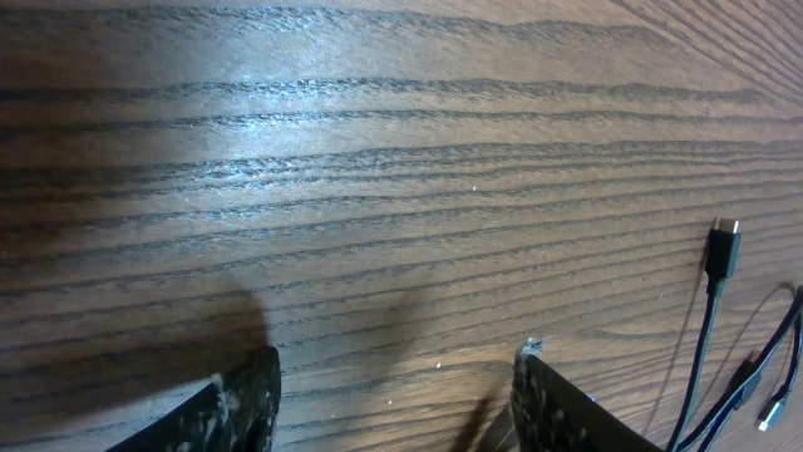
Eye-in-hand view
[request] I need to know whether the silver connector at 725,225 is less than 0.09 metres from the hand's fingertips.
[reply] No.
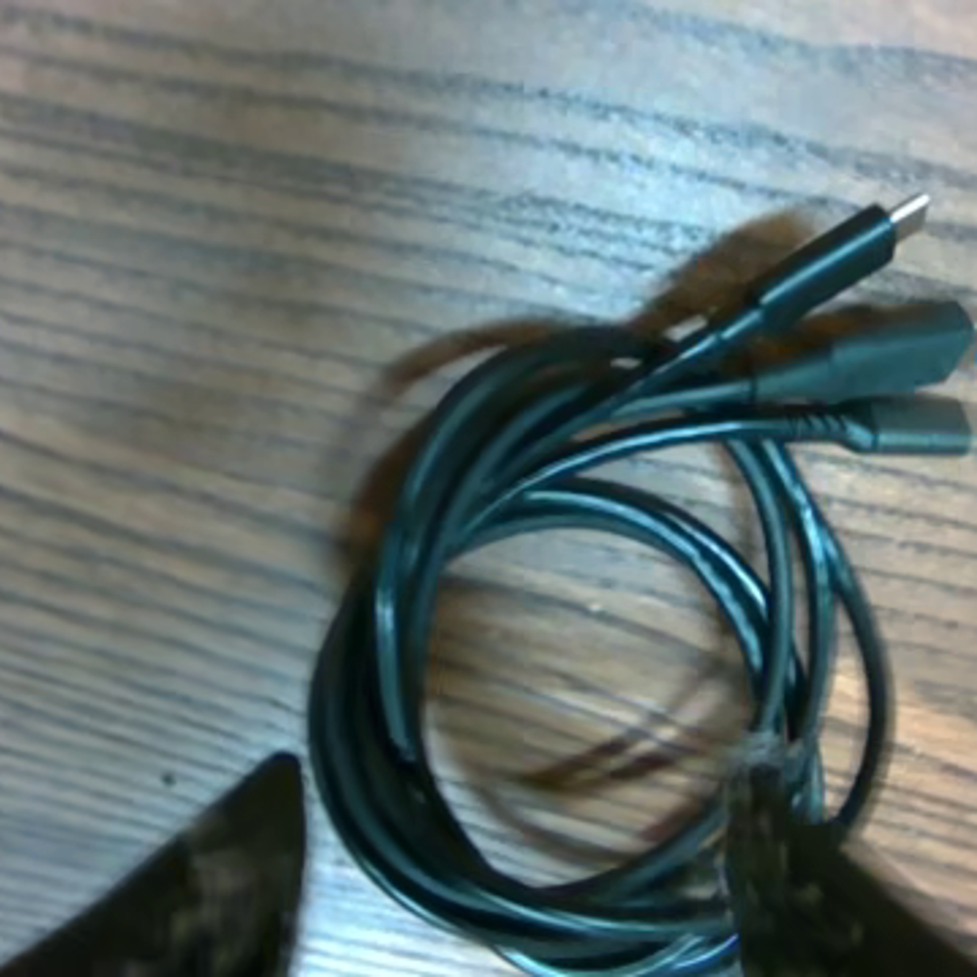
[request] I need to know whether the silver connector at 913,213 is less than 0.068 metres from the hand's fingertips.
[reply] No.
